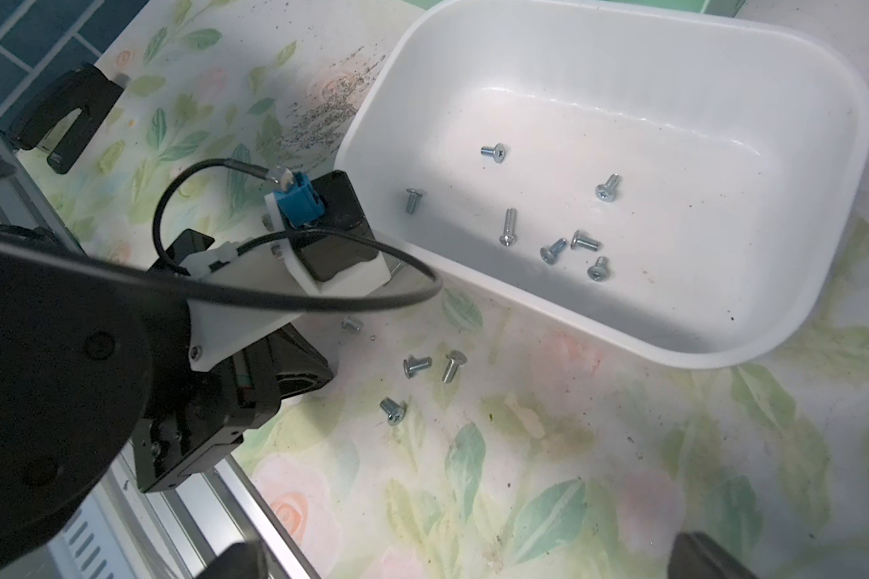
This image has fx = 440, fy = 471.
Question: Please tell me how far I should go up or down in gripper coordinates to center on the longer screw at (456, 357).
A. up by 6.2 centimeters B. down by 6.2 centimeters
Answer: B.

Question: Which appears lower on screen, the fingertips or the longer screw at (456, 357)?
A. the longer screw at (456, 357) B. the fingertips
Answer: B.

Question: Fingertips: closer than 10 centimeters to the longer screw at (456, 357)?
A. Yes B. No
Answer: B.

